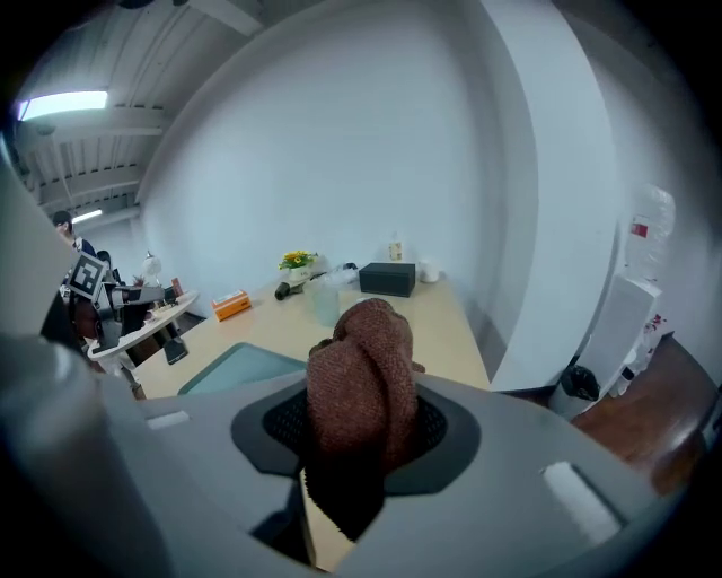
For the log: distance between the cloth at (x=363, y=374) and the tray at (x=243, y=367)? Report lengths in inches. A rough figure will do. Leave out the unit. 17
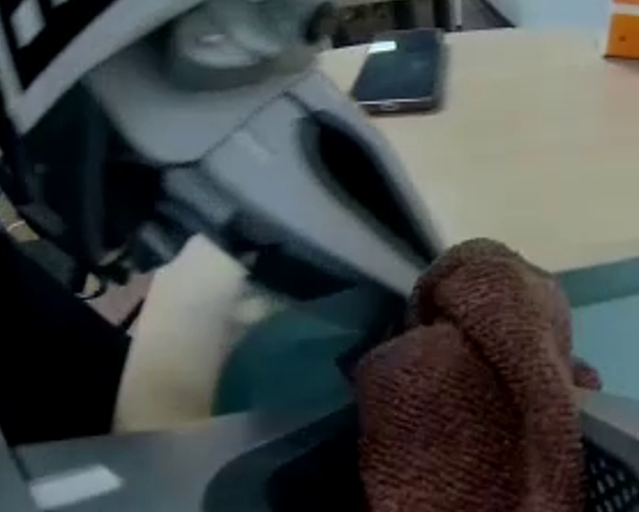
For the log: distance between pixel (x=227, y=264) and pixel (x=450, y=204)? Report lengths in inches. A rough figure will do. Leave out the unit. 5
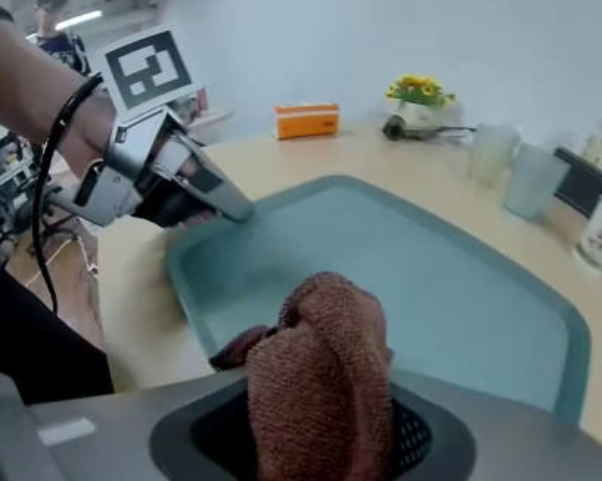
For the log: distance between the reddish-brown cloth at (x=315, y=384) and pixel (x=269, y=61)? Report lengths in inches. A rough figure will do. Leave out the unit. 67
